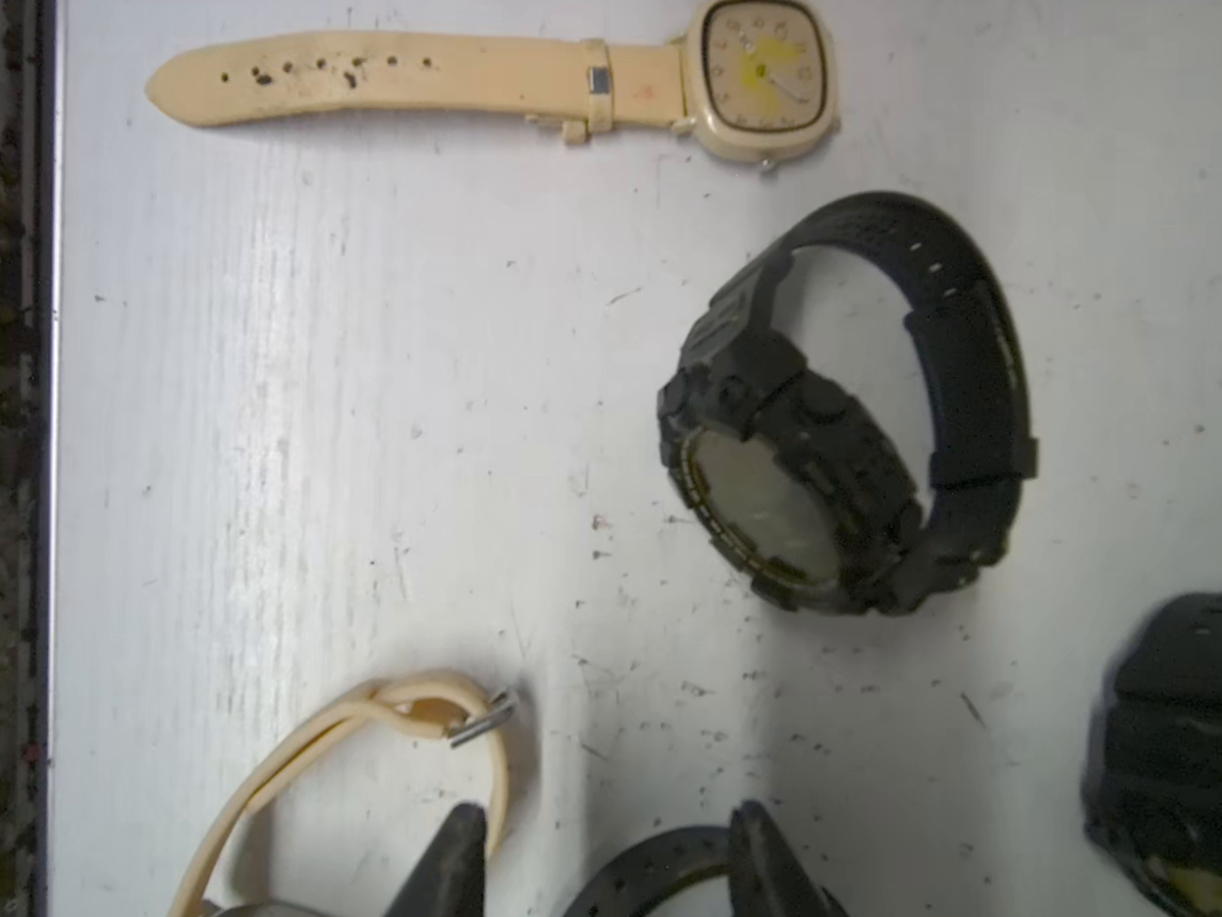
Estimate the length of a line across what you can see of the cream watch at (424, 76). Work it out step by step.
Physical size ≈ 14.6 cm
Edges: (152, 76), (836, 76)
Apparent size = 836 − 152 = 684 px
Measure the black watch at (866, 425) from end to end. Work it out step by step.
Physical size ≈ 6.8 cm
Edges: (750, 262), (975, 577)
Apparent size = √((975 − 750)² + (577 − 262)²) = 387 px
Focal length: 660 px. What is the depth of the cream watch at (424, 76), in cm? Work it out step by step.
Depth = focal length × physical size ÷ apparent size = 660 × 14.6 ÷ 684 = 14.1 cm
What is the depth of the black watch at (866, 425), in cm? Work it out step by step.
Depth = focal length × physical size ÷ apparent size = 660 × 6.8 ÷ 387 = 11.6 cm
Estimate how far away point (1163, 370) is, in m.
0.170
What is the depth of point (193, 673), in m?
0.139
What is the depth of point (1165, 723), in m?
0.145
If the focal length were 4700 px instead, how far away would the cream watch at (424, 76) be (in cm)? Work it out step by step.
Depth = focal length × physical size ÷ apparent size = 4700 × 14.6 ÷ 684 = 100.3 cm
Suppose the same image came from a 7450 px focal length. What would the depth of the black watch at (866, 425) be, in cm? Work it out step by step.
Depth = focal length × physical size ÷ apparent size = 7450 × 6.8 ÷ 387 = 130.9 cm
